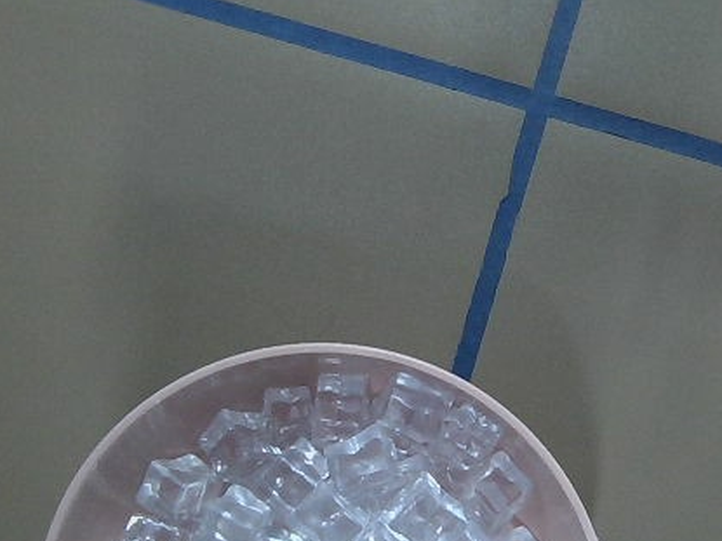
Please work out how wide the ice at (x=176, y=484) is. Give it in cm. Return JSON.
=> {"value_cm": 2.5}
